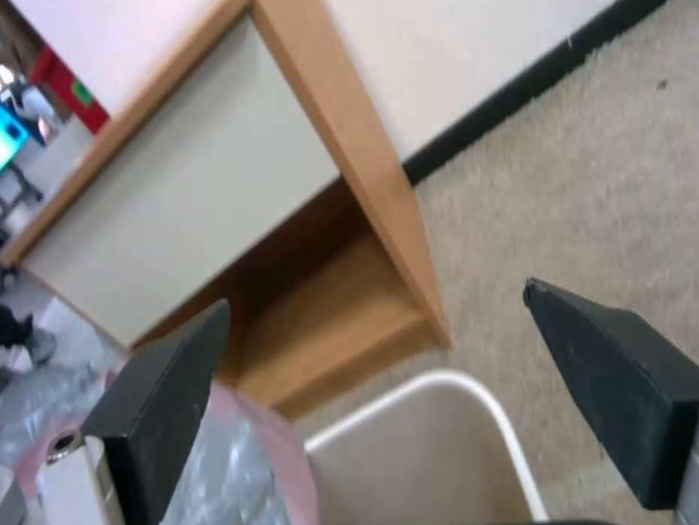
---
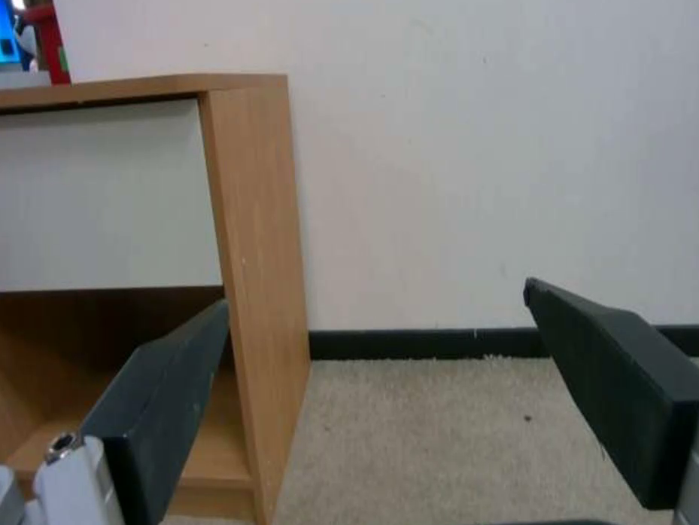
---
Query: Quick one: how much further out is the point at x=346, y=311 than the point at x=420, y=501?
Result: roughly 0.266m
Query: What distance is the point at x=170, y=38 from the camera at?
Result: roughly 0.669m
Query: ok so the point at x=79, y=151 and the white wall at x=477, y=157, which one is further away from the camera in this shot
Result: the white wall at x=477, y=157
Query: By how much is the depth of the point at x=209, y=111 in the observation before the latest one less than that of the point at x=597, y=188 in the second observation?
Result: 0.341m
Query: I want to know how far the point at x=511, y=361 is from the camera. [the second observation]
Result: roughly 0.802m
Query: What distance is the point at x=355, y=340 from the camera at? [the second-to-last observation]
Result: roughly 0.588m
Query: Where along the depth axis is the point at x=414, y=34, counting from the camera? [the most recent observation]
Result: roughly 0.652m
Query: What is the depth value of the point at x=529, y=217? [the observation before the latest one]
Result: roughly 0.610m
